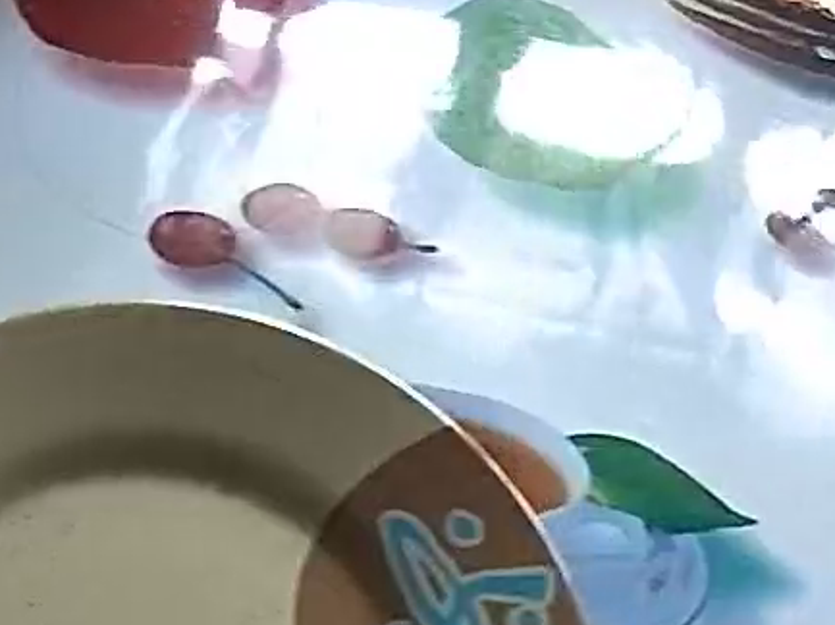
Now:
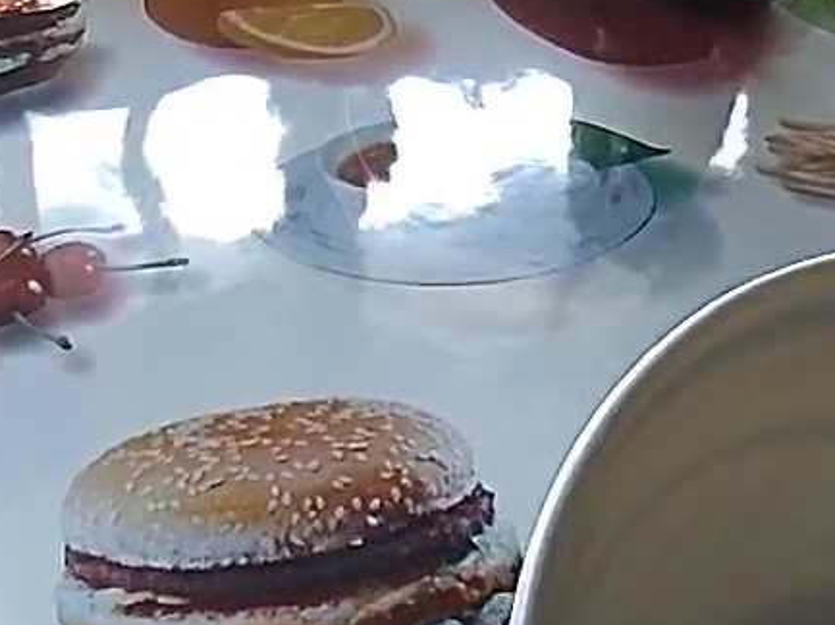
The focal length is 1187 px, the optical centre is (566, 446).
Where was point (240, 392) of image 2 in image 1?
out of view
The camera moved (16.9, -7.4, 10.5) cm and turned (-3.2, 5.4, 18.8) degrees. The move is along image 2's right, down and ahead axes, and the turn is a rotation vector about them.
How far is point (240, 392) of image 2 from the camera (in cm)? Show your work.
Match in image 1: out of view, so can't triangulate
Estimated depth ≈ 25.7 cm
